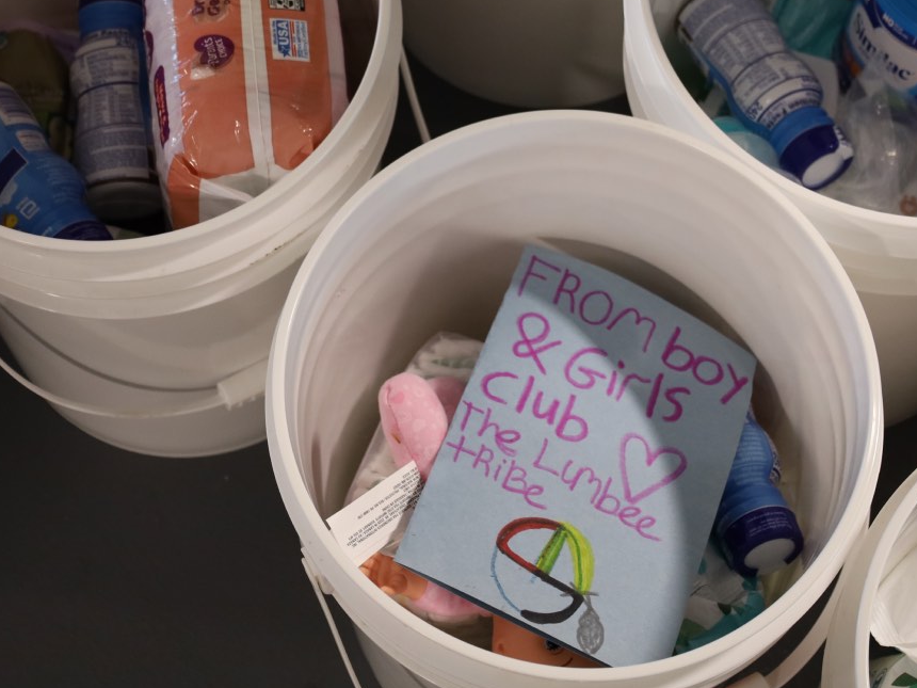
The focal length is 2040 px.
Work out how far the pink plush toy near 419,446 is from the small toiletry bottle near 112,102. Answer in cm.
28.0
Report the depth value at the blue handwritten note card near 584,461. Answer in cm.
104.1
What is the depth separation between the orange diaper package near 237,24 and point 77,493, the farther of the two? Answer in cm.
21.1
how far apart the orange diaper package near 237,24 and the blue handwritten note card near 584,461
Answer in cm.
28.9
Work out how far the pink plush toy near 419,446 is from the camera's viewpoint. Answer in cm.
104.8
